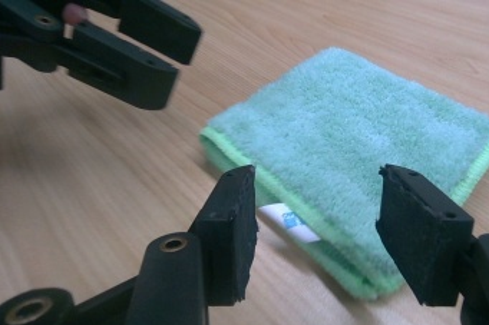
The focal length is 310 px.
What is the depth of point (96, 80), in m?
0.128
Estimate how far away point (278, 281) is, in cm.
13.8
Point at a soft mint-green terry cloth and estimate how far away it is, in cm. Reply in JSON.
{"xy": [342, 119], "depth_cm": 17.4}
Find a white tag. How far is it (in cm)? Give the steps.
Pixel: (276, 211)
Edge pixels: (268, 204), (314, 241)
Apparent span = √((314 - 268)² + (241 - 204)²) = 59 px
Actual span ≈ 2.6 cm
Distance from the camera = focal length · actual span / apparent span = 310 · 2.6 / 59 = 13.7 cm
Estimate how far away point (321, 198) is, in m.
0.138
